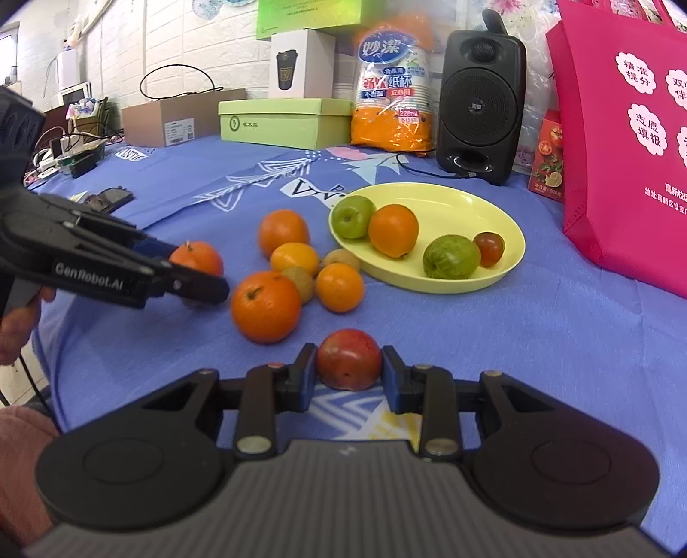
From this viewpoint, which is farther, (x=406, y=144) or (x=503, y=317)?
(x=406, y=144)

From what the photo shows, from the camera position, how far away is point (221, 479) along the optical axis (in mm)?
46

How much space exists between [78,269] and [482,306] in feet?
0.812

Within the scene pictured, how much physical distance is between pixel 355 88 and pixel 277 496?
637mm

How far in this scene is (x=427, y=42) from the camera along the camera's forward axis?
47.3 centimetres

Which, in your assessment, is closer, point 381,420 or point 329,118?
point 381,420

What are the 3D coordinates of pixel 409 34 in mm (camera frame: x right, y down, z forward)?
(118, -449, 461)

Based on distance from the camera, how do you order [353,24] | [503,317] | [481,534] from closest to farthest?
[481,534] → [503,317] → [353,24]

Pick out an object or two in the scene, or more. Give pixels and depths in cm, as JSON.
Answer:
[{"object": "red fruit", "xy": [349, 359], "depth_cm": 13.0}]

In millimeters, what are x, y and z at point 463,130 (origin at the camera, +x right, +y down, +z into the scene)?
(180, -225, 433)

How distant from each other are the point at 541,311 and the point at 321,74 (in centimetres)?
61.8

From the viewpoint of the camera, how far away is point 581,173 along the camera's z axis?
27.5cm

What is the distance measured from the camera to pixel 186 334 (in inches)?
7.56

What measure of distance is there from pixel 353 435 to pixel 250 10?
98.9 centimetres

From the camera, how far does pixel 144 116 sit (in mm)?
651

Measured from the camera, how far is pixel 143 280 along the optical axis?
12.0cm

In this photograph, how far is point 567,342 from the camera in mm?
189

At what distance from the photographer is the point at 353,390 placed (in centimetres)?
15.1
